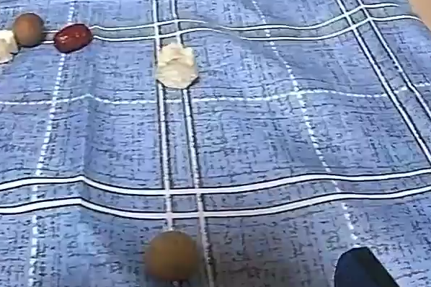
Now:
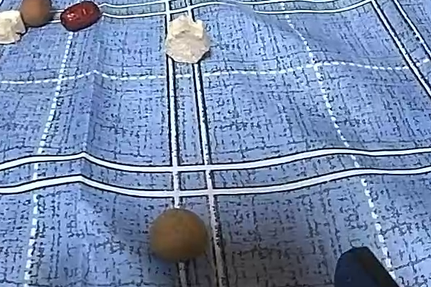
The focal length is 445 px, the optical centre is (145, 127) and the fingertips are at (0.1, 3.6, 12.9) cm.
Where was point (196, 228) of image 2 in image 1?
[189, 249]
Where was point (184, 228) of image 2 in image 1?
[178, 249]
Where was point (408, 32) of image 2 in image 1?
[387, 60]
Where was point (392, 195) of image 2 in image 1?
[371, 218]
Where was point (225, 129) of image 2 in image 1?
[214, 154]
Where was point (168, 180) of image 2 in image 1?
[161, 203]
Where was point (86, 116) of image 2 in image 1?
[82, 140]
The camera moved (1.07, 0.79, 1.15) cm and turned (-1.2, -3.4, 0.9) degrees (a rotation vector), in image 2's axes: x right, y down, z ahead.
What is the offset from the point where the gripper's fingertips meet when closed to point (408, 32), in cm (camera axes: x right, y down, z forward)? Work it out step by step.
Same point in image 1: (387, 60)
Lens distortion: too large to triangulate
Estimated depth ≈ 25.3 cm
Right of the camera ≈ 17.4 cm
Down from the camera ≈ -6.3 cm
Offset = (right, down, depth) − fingertips = (17.4, -6.3, 25.3) − (0.1, 3.6, 12.9) = (17.3, -9.9, 12.4) cm
If I closed now, would that point be between the fingertips? no
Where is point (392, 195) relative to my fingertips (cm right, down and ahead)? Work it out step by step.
Same point in image 1: (371, 218)
Lens distortion: too large to triangulate
Estimated depth ≈ 17.2 cm
Right of the camera ≈ 10.8 cm
Down from the camera ≈ 2.9 cm
Offset = (right, down, depth) − fingertips = (10.8, 2.9, 17.2) − (0.1, 3.6, 12.9) = (10.7, -0.7, 4.3) cm
If I closed now, would that point be between the fingertips? no
